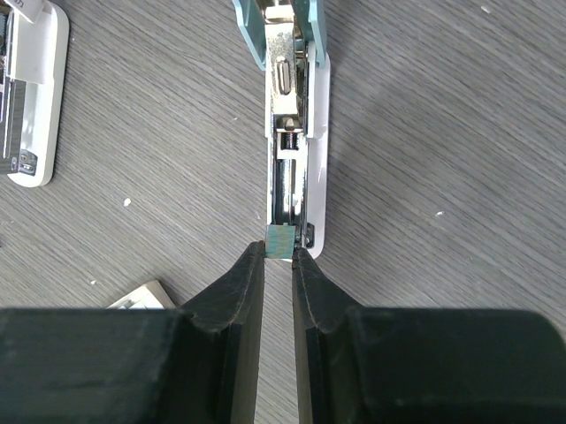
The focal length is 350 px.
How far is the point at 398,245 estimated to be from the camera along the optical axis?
0.571 feet

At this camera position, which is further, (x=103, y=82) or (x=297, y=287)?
(x=103, y=82)

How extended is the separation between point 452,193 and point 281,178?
0.268 feet

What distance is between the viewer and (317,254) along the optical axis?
17.9 centimetres

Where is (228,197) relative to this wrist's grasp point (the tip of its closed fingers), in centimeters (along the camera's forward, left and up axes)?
(4.1, 2.8, 2.6)

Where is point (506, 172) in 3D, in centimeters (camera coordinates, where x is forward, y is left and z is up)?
(15.7, -10.2, 1.8)

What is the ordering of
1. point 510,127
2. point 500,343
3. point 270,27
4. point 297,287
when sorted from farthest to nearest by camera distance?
point 510,127, point 270,27, point 297,287, point 500,343

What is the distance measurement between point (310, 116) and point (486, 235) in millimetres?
101

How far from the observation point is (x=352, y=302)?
0.279 ft

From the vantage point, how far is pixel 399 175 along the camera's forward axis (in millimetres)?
168

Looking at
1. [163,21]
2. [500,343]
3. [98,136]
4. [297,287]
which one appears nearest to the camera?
[500,343]

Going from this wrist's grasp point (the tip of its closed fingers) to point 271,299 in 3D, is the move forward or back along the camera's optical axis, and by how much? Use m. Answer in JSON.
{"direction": "forward", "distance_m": 0.046}

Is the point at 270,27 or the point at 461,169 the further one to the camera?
the point at 461,169

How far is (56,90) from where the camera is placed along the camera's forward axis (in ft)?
0.639

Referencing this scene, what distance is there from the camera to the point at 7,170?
0.627 feet

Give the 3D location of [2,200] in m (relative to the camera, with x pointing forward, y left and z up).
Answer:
(0.227, 0.187, 0.007)

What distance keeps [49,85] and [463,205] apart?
229 mm

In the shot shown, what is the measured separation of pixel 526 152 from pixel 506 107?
0.88 inches

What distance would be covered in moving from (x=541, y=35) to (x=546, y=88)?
0.86 inches

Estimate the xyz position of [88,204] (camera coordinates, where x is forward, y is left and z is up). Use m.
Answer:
(0.212, 0.121, 0.004)

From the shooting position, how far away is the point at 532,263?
0.161 metres

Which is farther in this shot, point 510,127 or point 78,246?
point 78,246

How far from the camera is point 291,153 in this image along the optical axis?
0.501 feet

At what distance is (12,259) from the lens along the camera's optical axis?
0.235 meters

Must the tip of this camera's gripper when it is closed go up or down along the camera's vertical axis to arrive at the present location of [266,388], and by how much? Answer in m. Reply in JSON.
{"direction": "down", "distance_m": 0.088}

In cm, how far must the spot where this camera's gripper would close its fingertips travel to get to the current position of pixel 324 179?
4.6

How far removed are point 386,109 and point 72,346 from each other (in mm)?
161
